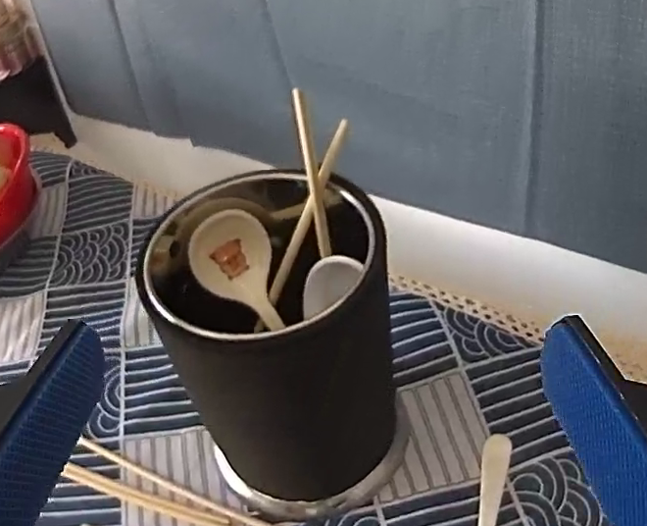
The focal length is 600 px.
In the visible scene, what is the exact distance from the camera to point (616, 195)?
1.200ft

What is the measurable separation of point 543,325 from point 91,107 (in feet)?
1.828

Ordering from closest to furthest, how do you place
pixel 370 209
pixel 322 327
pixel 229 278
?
pixel 322 327
pixel 370 209
pixel 229 278

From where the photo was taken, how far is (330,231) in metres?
0.288

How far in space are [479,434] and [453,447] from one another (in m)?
0.018

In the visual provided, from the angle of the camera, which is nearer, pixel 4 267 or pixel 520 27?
pixel 520 27

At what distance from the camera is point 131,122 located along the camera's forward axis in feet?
2.088

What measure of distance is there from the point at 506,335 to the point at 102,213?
37.3 cm

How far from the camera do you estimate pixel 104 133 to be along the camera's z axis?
67.9 cm

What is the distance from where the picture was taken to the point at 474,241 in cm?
45.5

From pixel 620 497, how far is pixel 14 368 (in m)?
0.439

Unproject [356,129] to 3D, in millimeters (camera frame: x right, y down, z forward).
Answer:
(25, -103, 458)

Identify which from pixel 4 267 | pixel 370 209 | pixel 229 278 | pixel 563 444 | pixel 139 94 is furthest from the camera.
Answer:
pixel 139 94

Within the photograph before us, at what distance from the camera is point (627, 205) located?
0.366 meters

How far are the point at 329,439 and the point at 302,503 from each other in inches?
2.71

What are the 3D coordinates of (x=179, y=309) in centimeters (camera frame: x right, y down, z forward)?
(-6.5, 2.2, 27.3)

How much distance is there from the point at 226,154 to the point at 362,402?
0.364m

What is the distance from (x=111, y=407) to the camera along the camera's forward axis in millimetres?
391

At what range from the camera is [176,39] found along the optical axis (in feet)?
1.649

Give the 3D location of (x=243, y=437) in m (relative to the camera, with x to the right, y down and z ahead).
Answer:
(-0.037, 0.082, 0.274)

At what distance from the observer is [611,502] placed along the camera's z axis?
3.32 inches

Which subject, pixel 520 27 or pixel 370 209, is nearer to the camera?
pixel 370 209

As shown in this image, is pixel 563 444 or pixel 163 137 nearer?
pixel 563 444
